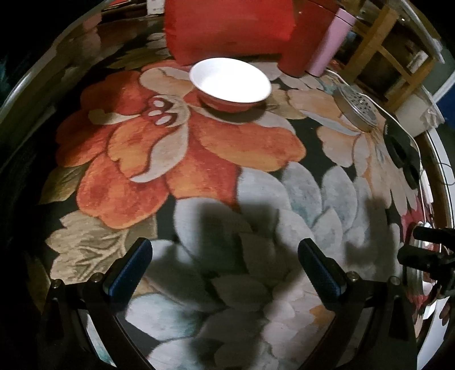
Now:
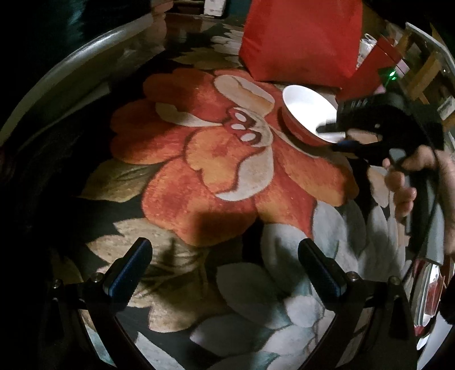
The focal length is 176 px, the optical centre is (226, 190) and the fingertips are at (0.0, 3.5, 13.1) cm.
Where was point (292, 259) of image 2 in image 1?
[212, 234]
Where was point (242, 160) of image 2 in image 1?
[155, 142]
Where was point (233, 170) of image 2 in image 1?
[146, 154]
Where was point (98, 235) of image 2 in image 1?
[51, 231]
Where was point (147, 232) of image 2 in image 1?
[81, 221]
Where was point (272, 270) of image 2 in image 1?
[190, 247]
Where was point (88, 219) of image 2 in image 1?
[44, 220]
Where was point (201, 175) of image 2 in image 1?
[118, 164]
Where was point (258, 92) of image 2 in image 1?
[181, 76]
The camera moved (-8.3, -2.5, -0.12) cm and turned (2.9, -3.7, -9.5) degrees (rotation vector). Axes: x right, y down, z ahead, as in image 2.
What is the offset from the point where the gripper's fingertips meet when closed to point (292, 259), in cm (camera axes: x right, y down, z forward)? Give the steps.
In image 1: (212, 234)
Lens distortion: too large to triangulate
Estimated depth: about 17.5 cm
Right of the camera: about 7.3 cm
Down from the camera: about 7.8 cm
From the fingertips = (right, down, depth) - fingertips = (7.3, 7.8, 17.5) - (0.0, 3.5, 13.1) = (7.3, 4.3, 4.4) cm
Would closing now pinch that exact spot? no
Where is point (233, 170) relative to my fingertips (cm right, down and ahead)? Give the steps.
In image 1: (146, 154)
Lens distortion: too large to triangulate
Estimated depth: about 20.1 cm
Right of the camera = (x - centre x) * depth / focal length = (233 - 226) * 20.1 / 176 = 0.8 cm
Down from the camera = (y - centre y) * depth / focal length = (170 - 190) * 20.1 / 176 = -2.3 cm
From the fingertips = (right, down, depth) - fingertips = (0.8, -2.3, 20.1) - (0.0, 3.5, 13.1) = (0.8, -5.8, 7.0) cm
Would closing now pinch that exact spot? no
